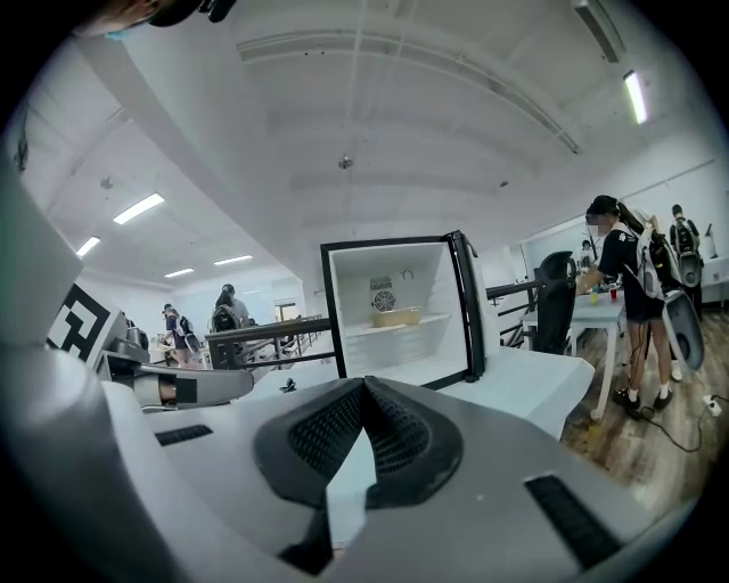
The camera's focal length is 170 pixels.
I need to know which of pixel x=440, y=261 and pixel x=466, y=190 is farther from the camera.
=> Pixel x=466, y=190 is more distant.
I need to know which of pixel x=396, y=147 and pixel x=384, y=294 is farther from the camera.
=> Pixel x=396, y=147 is more distant.
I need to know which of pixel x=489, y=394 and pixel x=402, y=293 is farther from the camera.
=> Pixel x=402, y=293 is more distant.
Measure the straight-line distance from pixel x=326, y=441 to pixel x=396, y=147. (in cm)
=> 305.0 cm or so.
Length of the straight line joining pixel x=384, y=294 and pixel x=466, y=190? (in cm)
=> The distance is about 403.3 cm.
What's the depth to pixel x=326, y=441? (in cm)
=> 6.8 cm or so.
